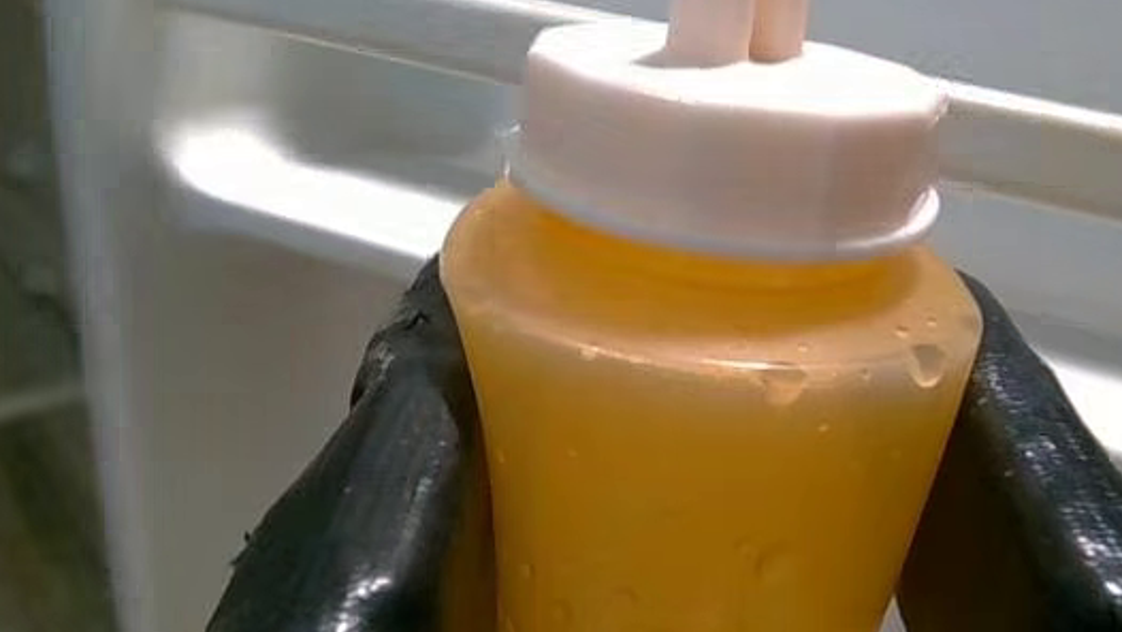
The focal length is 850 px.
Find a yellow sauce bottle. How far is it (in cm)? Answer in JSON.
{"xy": [719, 342], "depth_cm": 5.9}
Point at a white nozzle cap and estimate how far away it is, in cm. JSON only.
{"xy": [713, 131], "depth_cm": 5.7}
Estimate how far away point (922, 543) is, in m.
0.072
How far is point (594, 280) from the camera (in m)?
0.063
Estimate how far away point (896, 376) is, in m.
0.060
